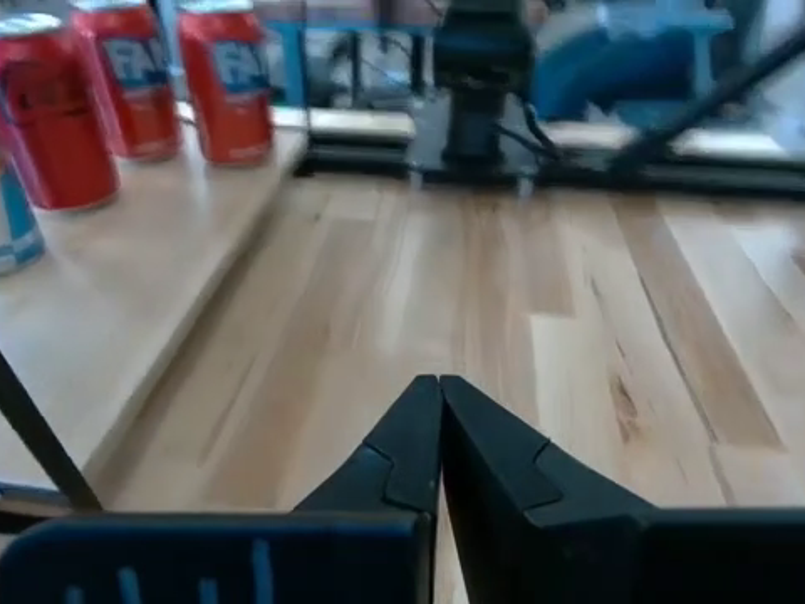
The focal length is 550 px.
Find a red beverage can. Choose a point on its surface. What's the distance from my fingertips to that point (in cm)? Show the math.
Where the fingertips would meet: pixel (441, 402), depth ≈ 11.0 cm
Red beverage can: pixel (222, 34), depth ≈ 39.6 cm
Forward = object depth − fingertip depth = 39.6 − 11.0 = 28.6 cm
Right of the fingertips ≈ -13.4 cm
Down from the fingertips ≈ -21.9 cm
Straight-line distance = √(forward² + right² + down²) = √(28.6² + (-13.4)² + (-21.9)²) = 38.4 cm
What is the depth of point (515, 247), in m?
0.452
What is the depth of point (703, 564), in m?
0.036
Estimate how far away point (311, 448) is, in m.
0.290
